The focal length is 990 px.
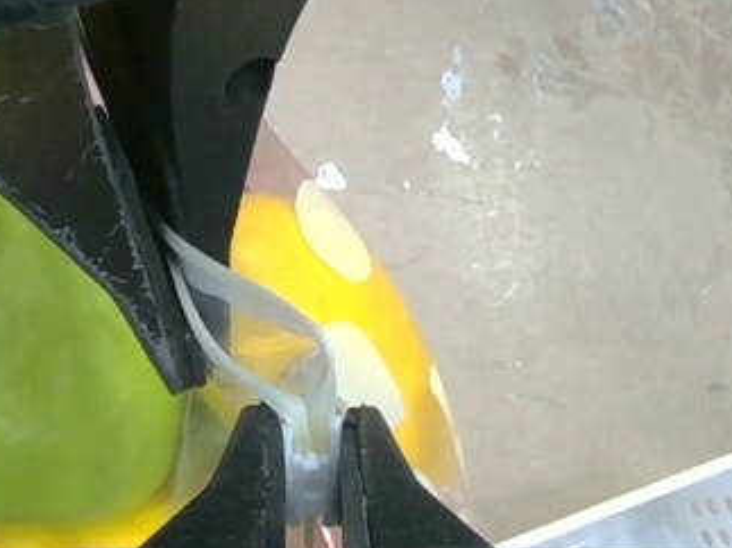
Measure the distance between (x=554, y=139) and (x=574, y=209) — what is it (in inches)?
1.66

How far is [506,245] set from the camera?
1.751 feet

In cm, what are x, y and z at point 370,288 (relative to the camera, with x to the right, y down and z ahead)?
(0.1, 0.3, 24.4)

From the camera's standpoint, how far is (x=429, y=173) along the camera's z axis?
53.7cm

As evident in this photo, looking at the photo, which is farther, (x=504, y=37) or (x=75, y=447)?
(x=504, y=37)

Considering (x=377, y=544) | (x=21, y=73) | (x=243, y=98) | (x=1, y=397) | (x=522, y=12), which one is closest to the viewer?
(x=377, y=544)

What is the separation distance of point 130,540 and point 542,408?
1.026 feet

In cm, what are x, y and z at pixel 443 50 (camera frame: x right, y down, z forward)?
(4.3, -12.7, 55.7)

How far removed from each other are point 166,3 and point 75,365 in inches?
5.16

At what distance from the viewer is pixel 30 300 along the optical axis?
0.728ft

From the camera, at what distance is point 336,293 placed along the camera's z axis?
0.234 m

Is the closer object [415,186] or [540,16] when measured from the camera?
[415,186]

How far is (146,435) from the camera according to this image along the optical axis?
0.229 m

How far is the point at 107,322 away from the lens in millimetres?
223

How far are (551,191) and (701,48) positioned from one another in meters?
0.137

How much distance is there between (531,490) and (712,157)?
0.722 feet

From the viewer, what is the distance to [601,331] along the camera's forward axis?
1.740 ft

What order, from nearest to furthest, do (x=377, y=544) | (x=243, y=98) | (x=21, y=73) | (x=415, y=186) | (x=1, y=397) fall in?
(x=377, y=544) < (x=21, y=73) < (x=243, y=98) < (x=1, y=397) < (x=415, y=186)

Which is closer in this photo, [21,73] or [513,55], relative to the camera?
[21,73]

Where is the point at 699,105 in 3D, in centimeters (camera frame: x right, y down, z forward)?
(19.4, -9.9, 57.6)

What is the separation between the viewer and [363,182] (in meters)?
0.530

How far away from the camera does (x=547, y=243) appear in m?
0.538

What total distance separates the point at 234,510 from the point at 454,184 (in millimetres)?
456
